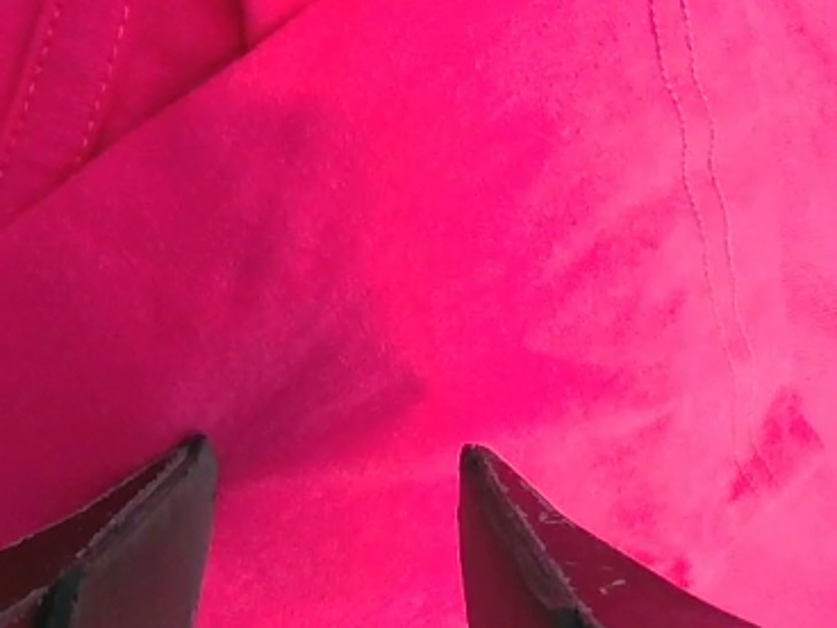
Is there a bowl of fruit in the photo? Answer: No, there is no bowl of fruit in the photo.
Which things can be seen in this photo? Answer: Bright pink-red fabric with lines of stitching and two dark gripper fingers are in view.
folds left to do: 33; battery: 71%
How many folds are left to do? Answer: There are 33 folds left to do.
How far does the red cloth at pixel (549,146) sit from the gripper fingertips, in centimetres? No need to be exact. Answer: About 7 cm.
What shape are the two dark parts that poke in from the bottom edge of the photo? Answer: Tapered, like pointed wedges
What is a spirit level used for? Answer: A spirit level is used to check whether a surface is perfectly horizontal or vertical.
